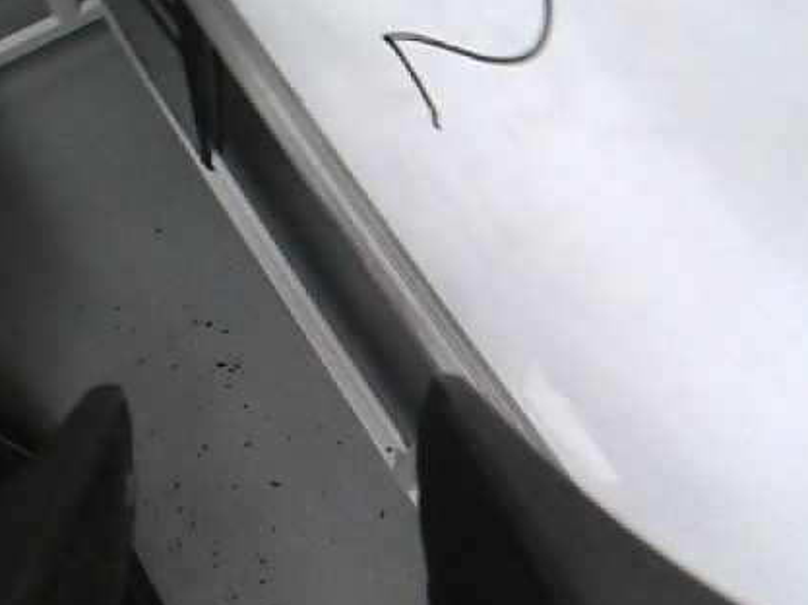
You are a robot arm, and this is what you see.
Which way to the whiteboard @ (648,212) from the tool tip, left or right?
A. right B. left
A. right
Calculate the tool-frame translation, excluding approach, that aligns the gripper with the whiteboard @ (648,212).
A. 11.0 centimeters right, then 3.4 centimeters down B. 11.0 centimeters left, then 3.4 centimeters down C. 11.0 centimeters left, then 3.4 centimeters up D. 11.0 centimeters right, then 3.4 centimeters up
A. 11.0 centimeters right, then 3.4 centimeters down
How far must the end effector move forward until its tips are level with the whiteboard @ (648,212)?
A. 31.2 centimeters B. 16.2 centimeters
B. 16.2 centimeters
